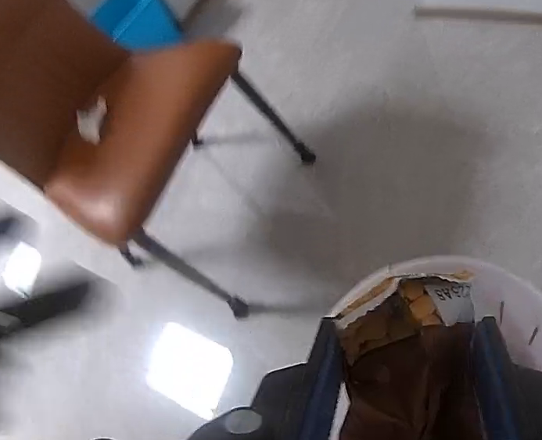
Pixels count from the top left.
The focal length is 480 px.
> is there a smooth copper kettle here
No.
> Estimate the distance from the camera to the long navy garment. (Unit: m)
Not in frame.
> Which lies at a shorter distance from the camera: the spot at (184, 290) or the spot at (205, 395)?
The spot at (205, 395).
